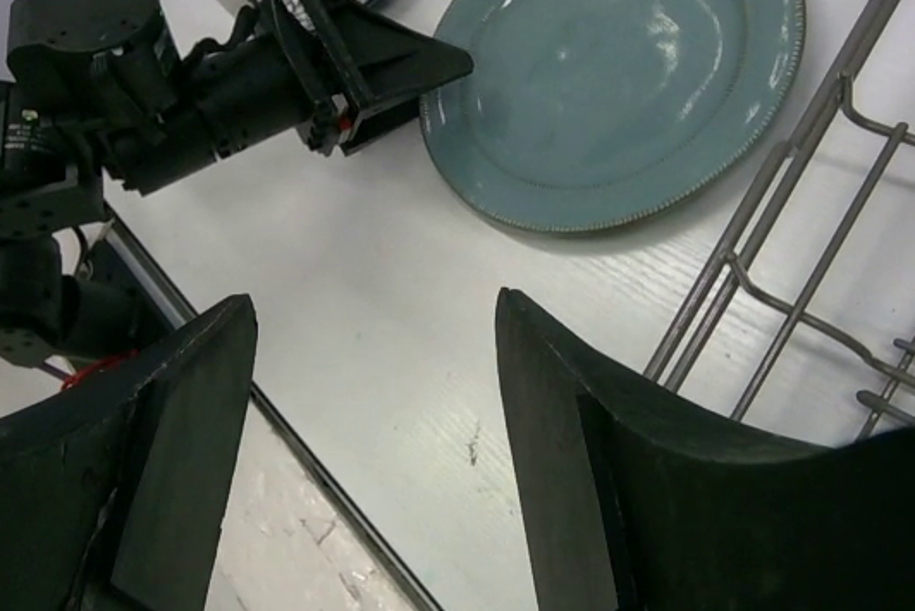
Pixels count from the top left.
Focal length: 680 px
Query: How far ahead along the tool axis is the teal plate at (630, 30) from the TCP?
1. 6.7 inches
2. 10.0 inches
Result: 2.
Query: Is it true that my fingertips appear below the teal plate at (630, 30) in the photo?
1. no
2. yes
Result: 2.
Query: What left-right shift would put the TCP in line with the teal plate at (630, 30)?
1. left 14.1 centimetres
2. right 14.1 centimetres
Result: 2.
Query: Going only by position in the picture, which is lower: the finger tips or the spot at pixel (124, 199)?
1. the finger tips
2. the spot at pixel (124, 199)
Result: 1.
